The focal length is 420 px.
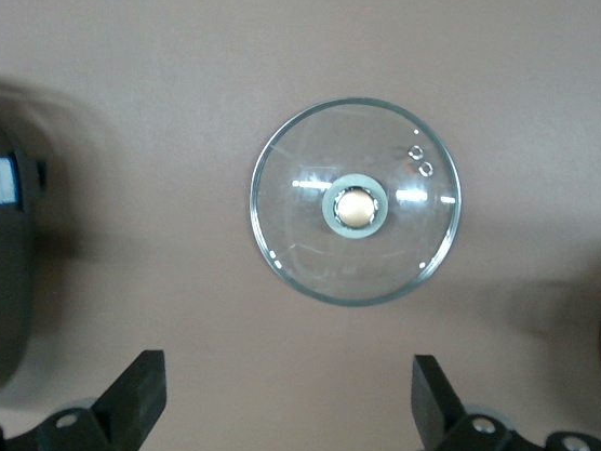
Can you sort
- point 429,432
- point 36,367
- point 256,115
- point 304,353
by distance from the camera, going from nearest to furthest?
point 429,432 < point 256,115 < point 304,353 < point 36,367

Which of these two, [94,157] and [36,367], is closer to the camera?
[94,157]

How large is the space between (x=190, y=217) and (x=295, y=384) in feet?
0.798

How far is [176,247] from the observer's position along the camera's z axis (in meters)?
0.513

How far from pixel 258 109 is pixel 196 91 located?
0.076 metres

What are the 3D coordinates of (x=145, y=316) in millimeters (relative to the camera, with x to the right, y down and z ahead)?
(-193, 113, 530)

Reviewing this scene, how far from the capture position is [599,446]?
0.308 ft

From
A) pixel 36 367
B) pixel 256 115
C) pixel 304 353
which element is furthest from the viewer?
pixel 36 367

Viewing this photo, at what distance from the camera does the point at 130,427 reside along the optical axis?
126 mm

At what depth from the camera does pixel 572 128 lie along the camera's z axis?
45.2 cm

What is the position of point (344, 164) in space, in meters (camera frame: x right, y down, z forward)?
(0.051, -0.070, 0.481)

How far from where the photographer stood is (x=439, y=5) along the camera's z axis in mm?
446

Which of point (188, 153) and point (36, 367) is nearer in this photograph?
point (188, 153)

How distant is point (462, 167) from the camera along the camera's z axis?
46.9 cm

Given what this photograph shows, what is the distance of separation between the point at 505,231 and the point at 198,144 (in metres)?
0.371

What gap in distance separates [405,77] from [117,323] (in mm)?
459

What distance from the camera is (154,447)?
0.557 m

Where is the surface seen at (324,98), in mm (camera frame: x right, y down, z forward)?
(28, -143, 472)

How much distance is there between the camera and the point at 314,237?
497 millimetres

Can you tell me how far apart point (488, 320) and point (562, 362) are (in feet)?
0.345

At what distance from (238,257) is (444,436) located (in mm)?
414

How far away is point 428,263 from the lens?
1.603 ft
